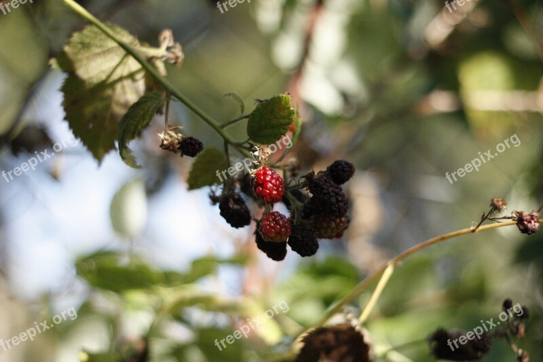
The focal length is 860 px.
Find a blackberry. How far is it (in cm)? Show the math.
Position in the image: (327, 197)
Opposite edges: (310, 180), (344, 214)
Size in the image = √((344 − 310)² + (214 − 180)²) = 48 px
Actual size ≈ 1.9 cm
Depth = focal length × actual size / size in the image = 860 × 1.9 / 48 = 34.0 cm
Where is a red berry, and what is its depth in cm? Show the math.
Position in the image: (268, 185)
Opposite edges: (258, 168), (278, 202)
Size in the image = √((278 − 258)² + (202 − 168)²) = 39 px
Actual size ≈ 1.5 cm
Depth = focal length × actual size / size in the image = 860 × 1.5 / 39 = 33.1 cm
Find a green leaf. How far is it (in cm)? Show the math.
Position in the image: (99, 86)
Opposite edges: (96, 158), (100, 32)
Size in the image = √((100 − 96)² + (158 − 32)²) = 126 px
Actual size ≈ 5.6 cm
Depth = focal length × actual size / size in the image = 860 × 5.6 / 126 = 38.2 cm
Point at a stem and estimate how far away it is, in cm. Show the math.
Position in the image: (396, 261)
Opposite edges: (317, 324), (541, 220)
Size in the image = √((541 − 317)² + (324 − 220)²) = 247 px
Actual size ≈ 11.8 cm
Depth = focal length × actual size / size in the image = 860 × 11.8 / 247 = 41.1 cm
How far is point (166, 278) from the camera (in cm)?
51.3
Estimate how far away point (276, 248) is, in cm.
34.4
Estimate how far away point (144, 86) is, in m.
0.39
